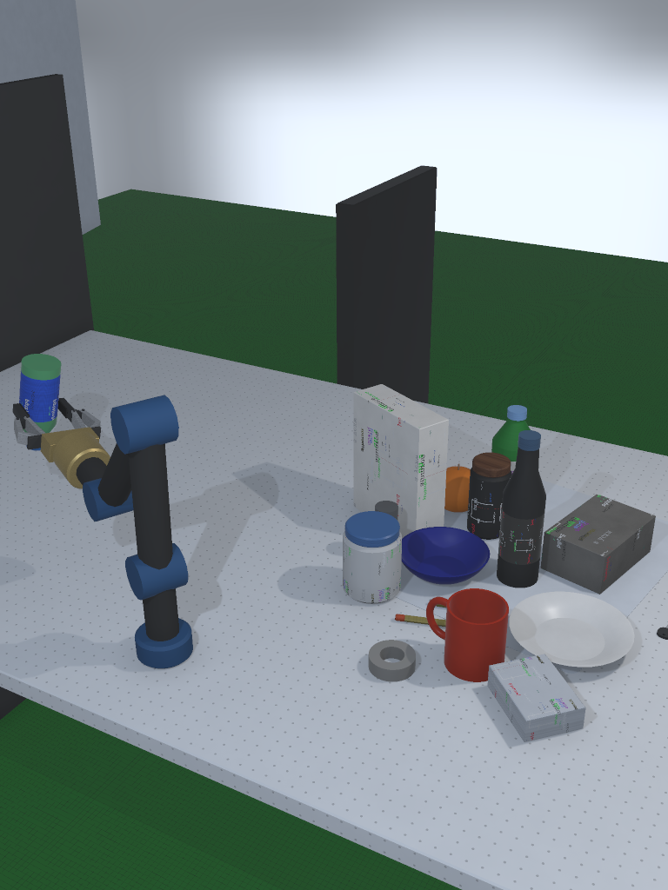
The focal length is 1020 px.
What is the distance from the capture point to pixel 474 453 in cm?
183.9

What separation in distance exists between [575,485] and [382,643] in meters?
0.566

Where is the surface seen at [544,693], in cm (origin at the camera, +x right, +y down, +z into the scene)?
(25.1, 29.6, 121.6)

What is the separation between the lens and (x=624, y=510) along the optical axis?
1.530 meters

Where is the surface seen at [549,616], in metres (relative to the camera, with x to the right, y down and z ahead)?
(0.294, 0.235, 1.395)

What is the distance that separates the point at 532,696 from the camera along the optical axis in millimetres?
1210

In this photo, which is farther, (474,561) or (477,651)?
(474,561)

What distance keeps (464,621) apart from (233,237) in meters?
5.166

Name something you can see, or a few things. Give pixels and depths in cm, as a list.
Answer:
- box (597, 542): 145.2 cm

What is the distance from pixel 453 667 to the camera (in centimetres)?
129.2

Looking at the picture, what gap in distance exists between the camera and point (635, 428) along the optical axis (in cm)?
379.7

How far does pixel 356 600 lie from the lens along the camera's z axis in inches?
56.46

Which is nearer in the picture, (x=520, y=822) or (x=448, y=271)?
(x=520, y=822)

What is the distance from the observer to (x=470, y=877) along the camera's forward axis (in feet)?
3.377

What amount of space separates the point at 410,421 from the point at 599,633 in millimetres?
394

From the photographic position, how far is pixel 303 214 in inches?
260.89

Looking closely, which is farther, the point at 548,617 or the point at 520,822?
the point at 548,617

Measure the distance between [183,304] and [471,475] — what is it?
3729 millimetres
